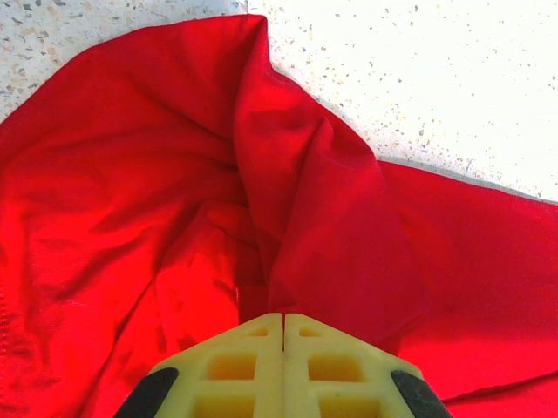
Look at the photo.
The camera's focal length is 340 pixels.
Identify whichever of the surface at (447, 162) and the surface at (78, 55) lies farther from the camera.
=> Probably the surface at (447, 162).
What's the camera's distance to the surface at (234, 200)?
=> Maybe 0.177 m.
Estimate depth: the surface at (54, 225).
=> 0.140 m or so.
